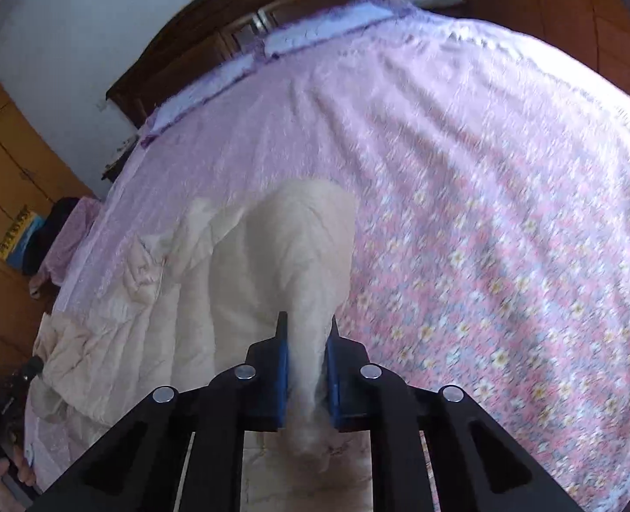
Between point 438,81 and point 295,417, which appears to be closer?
point 295,417

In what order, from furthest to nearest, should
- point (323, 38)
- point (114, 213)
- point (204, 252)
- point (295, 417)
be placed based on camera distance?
point (323, 38), point (114, 213), point (204, 252), point (295, 417)

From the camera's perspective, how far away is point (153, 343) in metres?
0.197

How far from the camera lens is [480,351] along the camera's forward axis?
0.412 feet

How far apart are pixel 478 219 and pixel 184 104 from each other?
145.2cm

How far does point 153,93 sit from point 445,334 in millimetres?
1983

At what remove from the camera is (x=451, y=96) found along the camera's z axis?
0.951 feet

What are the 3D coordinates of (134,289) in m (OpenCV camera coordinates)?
(-0.240, 0.045, 0.297)

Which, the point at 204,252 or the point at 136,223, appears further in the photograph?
the point at 136,223

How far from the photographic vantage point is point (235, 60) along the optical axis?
1.155m

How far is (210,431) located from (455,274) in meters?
0.162

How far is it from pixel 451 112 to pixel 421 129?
0.057 metres

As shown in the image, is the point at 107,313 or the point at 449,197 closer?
the point at 449,197

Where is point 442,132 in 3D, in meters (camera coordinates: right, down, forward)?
(0.139, -0.133, 0.244)

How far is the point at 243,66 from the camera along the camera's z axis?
3.393 feet

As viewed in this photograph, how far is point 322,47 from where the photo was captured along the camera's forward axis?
0.818 metres

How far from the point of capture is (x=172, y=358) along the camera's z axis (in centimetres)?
17.9

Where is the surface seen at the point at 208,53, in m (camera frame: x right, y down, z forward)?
(-0.637, -1.246, 1.203)

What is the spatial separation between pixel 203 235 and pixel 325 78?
1.614 feet

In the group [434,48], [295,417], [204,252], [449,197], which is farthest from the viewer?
[434,48]

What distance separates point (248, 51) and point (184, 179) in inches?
47.83

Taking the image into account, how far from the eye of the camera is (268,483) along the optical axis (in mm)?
113

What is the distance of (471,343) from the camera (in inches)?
5.15
